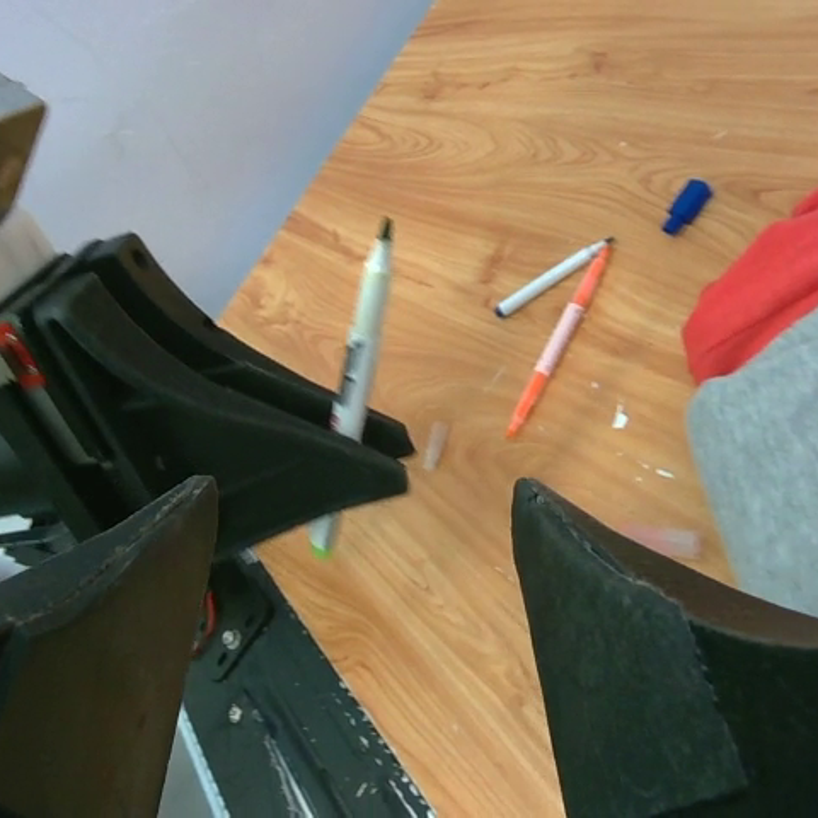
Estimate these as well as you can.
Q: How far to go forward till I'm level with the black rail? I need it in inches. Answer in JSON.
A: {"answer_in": 1.6}
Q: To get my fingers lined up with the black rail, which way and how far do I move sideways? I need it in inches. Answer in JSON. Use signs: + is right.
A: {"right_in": -1.8}
